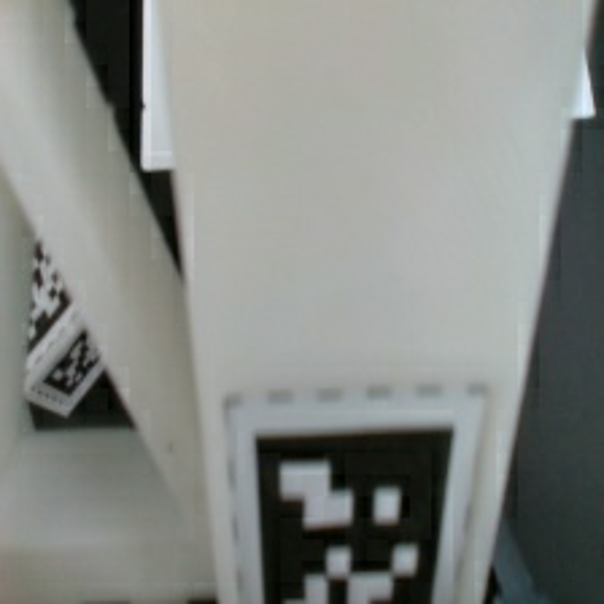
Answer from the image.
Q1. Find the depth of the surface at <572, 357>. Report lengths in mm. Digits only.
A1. 183

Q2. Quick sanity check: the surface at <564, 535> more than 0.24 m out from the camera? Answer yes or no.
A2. No.

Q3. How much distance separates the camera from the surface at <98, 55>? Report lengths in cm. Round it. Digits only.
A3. 21

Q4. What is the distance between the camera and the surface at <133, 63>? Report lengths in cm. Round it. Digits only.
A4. 21

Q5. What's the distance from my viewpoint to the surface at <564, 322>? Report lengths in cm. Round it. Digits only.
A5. 19

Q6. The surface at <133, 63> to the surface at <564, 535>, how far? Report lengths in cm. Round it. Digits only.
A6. 22

